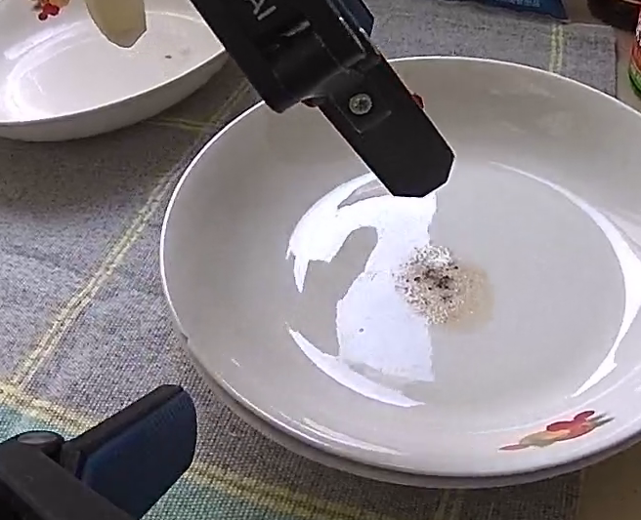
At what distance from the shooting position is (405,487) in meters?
0.201

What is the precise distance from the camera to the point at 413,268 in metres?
0.253

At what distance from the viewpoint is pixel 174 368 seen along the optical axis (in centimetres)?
23.8

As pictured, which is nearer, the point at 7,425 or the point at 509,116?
the point at 7,425

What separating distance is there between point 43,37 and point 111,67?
69 mm

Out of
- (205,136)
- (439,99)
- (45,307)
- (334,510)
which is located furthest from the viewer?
(205,136)

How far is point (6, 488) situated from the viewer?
84 mm

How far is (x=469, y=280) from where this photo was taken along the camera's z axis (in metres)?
0.247

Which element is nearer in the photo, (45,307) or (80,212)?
(45,307)

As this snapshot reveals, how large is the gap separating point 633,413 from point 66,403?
0.568 ft

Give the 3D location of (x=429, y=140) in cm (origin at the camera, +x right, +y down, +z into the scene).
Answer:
(2.5, -2.8, 16.8)

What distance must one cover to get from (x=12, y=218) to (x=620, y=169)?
9.83 inches

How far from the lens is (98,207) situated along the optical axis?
29.9cm

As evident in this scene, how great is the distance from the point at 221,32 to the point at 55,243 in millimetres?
186

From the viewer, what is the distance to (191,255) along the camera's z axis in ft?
0.756

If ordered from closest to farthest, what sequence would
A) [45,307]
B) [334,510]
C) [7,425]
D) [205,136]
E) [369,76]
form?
[369,76] → [334,510] → [7,425] → [45,307] → [205,136]

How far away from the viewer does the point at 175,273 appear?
21.7cm

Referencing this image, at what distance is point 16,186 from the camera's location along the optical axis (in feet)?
1.026

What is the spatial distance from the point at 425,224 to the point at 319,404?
0.091 m

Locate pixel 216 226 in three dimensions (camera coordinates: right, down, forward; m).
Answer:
(-0.035, -0.011, 0.246)

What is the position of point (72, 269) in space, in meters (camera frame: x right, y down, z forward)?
(-0.097, 0.004, 0.273)

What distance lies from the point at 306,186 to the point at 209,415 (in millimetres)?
98

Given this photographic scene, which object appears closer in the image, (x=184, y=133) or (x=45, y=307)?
(x=45, y=307)
